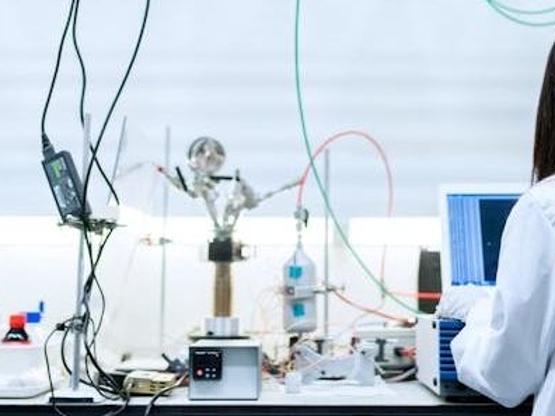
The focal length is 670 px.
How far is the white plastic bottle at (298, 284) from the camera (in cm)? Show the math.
Edges: (299, 244), (301, 333)
Actual span ≈ 21.2 cm
Span in pixels = √((301 - 299)² + (333 - 244)²) = 89 px
Distance = focal length × actual span / span in pixels = 670 × 21.2 / 89 = 159.6 cm
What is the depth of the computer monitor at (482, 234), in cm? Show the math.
Edges: (481, 185), (481, 285)
Actual span ≈ 22.1 cm
Span in pixels = 285 - 185 = 100 px
Distance = focal length × actual span / span in pixels = 670 × 22.1 / 100 = 148.1 cm
